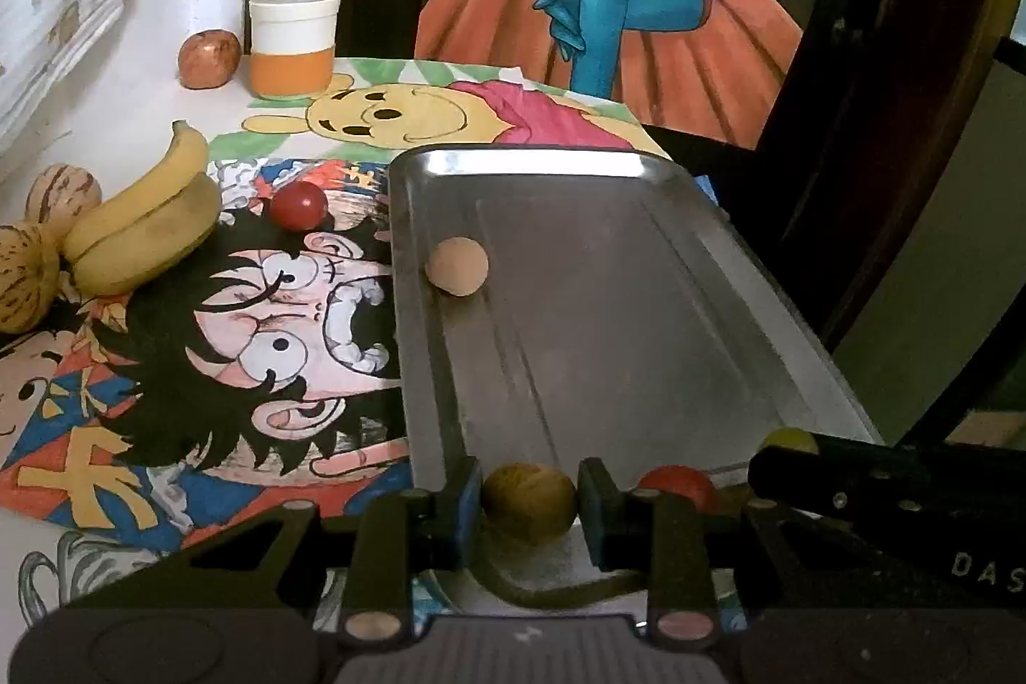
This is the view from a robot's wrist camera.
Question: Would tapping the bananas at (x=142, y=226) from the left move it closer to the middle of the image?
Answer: yes

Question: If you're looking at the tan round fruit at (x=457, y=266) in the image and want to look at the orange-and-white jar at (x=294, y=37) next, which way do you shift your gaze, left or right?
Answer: left

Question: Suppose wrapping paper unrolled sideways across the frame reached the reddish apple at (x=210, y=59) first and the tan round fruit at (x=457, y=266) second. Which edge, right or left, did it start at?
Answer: left

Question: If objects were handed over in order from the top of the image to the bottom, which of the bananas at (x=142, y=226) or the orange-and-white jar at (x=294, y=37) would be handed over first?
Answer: the orange-and-white jar

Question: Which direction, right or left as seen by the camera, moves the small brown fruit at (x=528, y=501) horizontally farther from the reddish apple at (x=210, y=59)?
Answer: right

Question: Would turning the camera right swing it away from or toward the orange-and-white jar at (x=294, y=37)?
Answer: away from

